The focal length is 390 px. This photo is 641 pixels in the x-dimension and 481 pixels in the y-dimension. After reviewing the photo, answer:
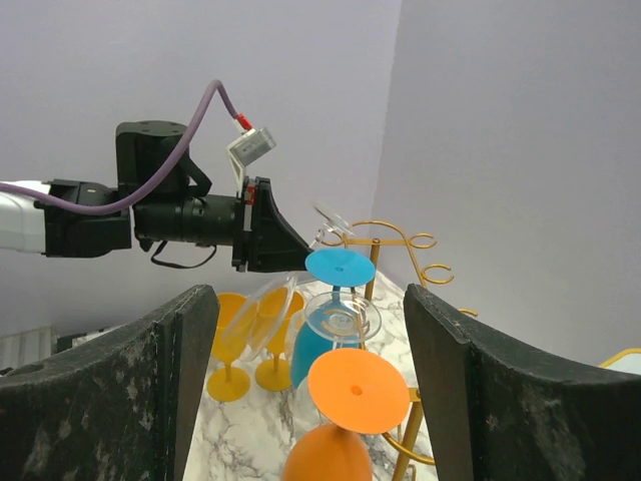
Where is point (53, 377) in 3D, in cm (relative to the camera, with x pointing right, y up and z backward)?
(-4.6, -2.3, -6.6)

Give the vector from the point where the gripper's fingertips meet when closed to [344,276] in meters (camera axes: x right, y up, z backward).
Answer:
(0.027, -0.014, -0.257)

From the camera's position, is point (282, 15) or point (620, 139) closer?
point (620, 139)

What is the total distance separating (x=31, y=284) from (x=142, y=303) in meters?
0.200

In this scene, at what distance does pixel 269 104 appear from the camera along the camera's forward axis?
0.764 meters

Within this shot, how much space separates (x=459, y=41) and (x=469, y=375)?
761 mm

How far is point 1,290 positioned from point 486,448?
2.783 feet

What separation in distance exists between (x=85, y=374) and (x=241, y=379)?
66.3cm

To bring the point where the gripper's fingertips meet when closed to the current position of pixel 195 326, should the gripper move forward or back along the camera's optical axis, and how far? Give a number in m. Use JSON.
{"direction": "back", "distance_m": 0.025}

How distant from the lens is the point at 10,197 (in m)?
0.348

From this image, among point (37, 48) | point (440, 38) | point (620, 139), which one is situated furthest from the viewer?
point (440, 38)

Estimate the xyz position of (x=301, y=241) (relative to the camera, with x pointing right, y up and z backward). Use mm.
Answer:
(-25, 3, -464)

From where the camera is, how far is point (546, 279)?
2.129 feet

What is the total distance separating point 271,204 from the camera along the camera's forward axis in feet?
1.385

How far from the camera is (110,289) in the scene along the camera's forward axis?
2.551ft

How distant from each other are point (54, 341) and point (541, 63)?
3.171 ft

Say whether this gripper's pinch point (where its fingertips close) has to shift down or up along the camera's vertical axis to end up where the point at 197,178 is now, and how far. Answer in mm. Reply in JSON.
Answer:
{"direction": "up", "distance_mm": 87}

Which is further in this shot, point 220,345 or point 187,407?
point 220,345

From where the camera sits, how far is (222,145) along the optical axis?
75.3 cm

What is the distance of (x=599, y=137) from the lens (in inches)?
21.04

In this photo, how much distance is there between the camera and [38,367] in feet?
0.245

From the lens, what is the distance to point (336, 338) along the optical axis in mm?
335

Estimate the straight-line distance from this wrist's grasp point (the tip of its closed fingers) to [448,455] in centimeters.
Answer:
7.2

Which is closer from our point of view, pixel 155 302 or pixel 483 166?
pixel 483 166

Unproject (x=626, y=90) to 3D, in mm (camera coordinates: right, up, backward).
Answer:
(387, 195, -495)

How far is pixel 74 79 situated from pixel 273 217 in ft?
1.395

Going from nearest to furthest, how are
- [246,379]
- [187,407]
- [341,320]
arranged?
1. [187,407]
2. [341,320]
3. [246,379]
